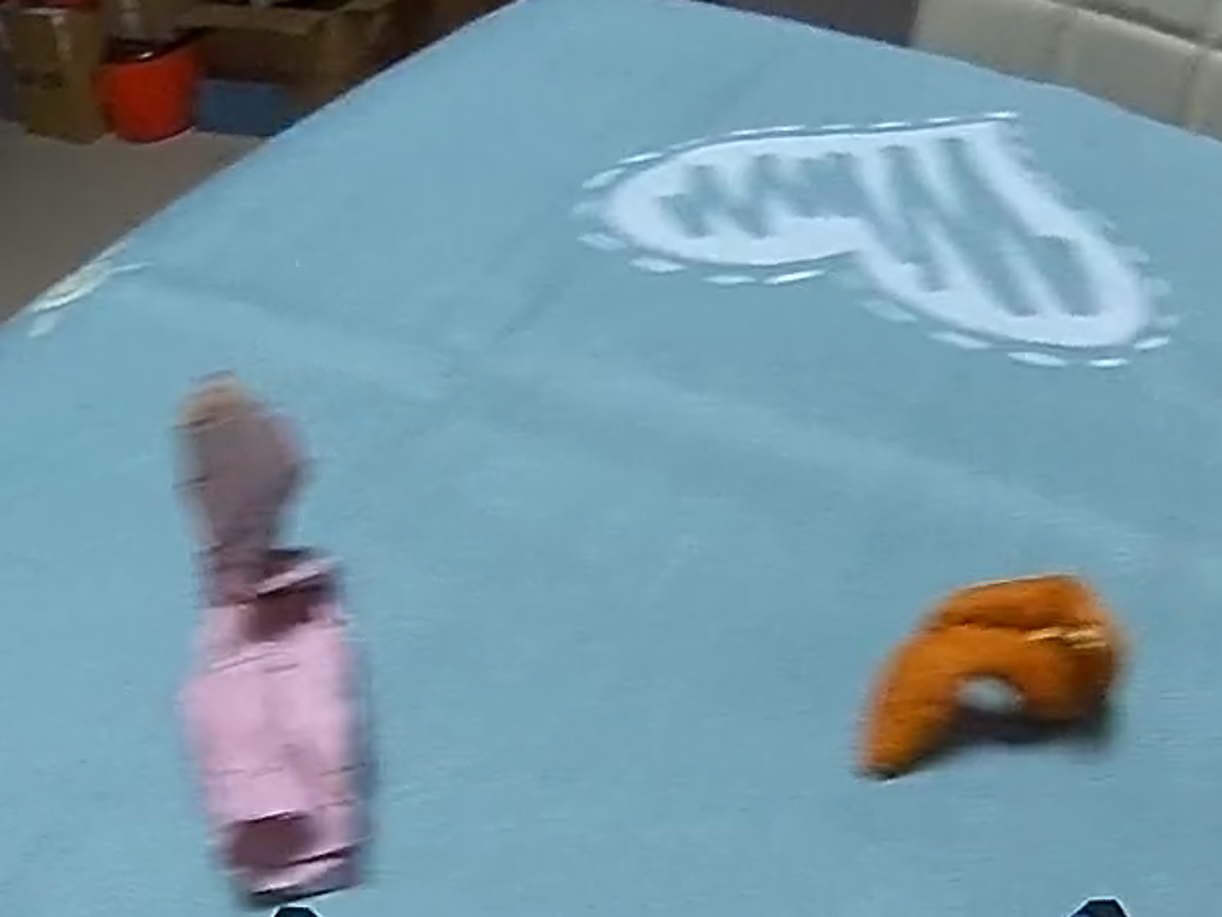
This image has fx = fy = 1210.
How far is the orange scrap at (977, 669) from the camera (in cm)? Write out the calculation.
Actual size ~ 4.4 cm
Edges: (871, 698), (1117, 632)
Size in the image = sqrt((1117 - 871)**2 + (698 - 632)**2) = 255 px
Depth = focal length * actual size / size in the image = 1210 * 4.4 / 255 = 20.9 cm
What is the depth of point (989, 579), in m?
0.24
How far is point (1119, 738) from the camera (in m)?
0.21
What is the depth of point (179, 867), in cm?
18.3
